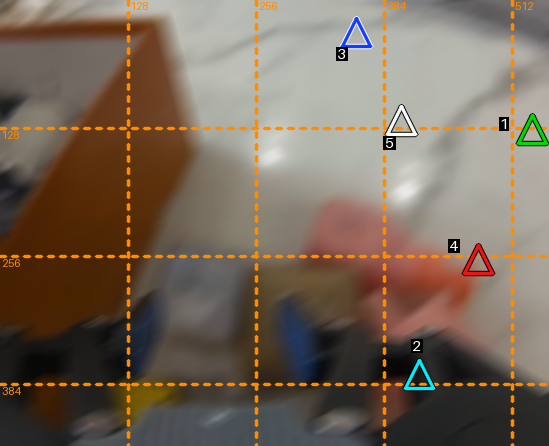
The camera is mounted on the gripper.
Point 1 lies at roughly 32.9cm from the camera.
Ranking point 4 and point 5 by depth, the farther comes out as point 5.
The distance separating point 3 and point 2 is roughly 42.4cm.
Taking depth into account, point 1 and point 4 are 16.9cm apart.
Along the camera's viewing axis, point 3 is 41.7cm out.
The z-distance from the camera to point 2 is 7.7cm.
